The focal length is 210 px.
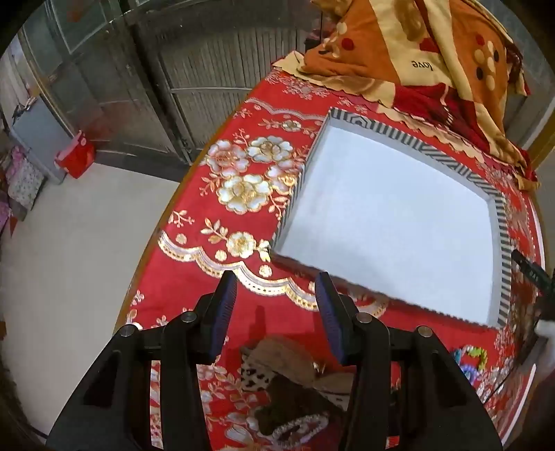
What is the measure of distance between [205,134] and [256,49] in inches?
24.54

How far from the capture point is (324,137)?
0.925ft

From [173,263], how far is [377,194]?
0.254 metres

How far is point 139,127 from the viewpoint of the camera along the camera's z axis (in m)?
1.032

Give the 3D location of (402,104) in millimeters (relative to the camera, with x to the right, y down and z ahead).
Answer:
(248, -238, 313)

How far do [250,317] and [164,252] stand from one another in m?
0.118

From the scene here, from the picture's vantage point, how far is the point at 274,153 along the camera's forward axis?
277 mm

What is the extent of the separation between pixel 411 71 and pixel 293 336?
1.776ft

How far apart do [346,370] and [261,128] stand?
0.331m

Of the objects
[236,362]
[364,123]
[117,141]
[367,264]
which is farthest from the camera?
[117,141]

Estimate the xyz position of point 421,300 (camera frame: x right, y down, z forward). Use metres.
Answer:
(0.165, 0.083, 0.188)

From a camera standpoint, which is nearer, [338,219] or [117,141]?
[338,219]

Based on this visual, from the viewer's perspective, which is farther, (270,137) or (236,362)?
(270,137)

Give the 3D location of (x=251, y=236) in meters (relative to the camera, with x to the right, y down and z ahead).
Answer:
(-0.025, 0.010, 0.230)

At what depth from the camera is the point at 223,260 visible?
0.219 m

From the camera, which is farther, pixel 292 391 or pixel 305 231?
pixel 305 231

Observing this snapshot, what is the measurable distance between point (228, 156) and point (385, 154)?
0.731 feet

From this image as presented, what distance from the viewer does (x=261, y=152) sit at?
0.279 m

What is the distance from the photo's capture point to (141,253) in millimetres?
1116

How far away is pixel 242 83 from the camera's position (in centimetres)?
70.9

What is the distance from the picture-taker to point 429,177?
25.3cm

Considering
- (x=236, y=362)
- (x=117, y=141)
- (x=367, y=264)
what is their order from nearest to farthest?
(x=236, y=362), (x=367, y=264), (x=117, y=141)

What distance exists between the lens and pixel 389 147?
10.82 inches
